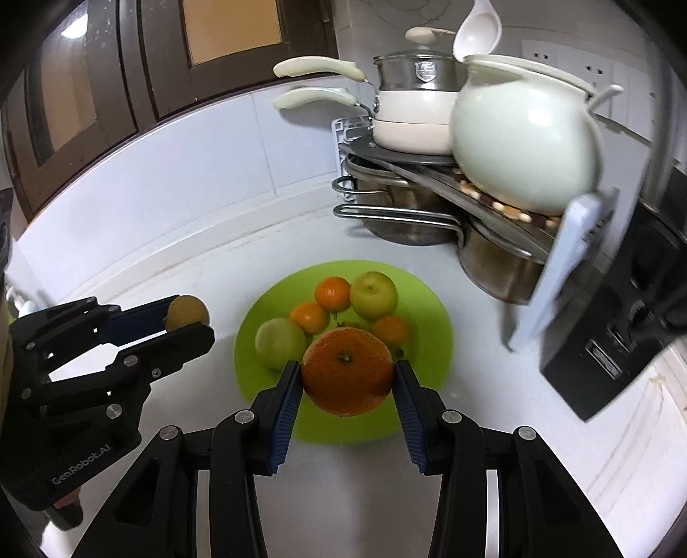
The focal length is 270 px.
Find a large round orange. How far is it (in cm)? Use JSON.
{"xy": [347, 377], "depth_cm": 10.1}
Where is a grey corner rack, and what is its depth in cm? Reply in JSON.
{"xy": [558, 266], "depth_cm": 14.1}
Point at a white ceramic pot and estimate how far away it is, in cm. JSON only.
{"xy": [522, 144], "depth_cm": 13.6}
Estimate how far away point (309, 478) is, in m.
0.177
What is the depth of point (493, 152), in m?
0.159
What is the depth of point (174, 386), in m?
0.246
